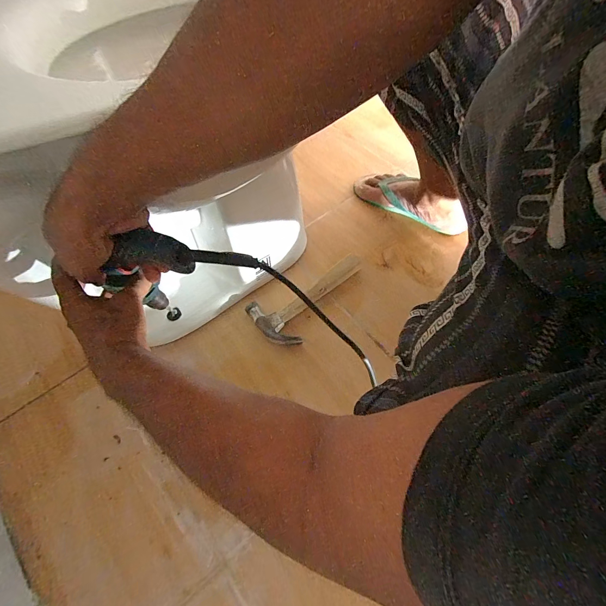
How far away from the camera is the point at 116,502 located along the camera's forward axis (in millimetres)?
466

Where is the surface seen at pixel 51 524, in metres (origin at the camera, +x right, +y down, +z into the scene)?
(-0.373, 0.328, 0.455)

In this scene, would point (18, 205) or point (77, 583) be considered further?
point (77, 583)

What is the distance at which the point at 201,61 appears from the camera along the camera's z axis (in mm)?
188

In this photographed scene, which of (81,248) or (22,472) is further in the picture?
(22,472)

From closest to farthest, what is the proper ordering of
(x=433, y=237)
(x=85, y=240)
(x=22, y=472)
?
(x=85, y=240), (x=22, y=472), (x=433, y=237)

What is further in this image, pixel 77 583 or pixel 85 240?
pixel 77 583

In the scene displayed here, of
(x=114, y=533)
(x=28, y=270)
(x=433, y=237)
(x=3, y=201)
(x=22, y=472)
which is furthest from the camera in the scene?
(x=433, y=237)

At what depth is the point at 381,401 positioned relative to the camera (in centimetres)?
29.6

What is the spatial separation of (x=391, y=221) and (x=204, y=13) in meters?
0.61

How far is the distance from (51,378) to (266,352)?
392mm

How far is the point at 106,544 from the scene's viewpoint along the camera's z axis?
44.1 cm

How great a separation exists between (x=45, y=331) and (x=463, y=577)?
71.9cm

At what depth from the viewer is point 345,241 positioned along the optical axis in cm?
68.7

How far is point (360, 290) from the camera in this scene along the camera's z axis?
624 millimetres

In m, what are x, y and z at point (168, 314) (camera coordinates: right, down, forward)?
(-0.251, 0.022, 0.572)

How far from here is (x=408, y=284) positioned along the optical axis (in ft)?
2.07

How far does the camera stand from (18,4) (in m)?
0.35

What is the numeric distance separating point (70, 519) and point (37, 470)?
0.10 meters

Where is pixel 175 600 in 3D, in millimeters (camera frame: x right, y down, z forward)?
(-168, 395, 407)

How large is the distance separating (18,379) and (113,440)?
0.729ft

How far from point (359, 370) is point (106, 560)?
1.514 ft

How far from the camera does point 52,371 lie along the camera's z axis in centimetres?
56.6
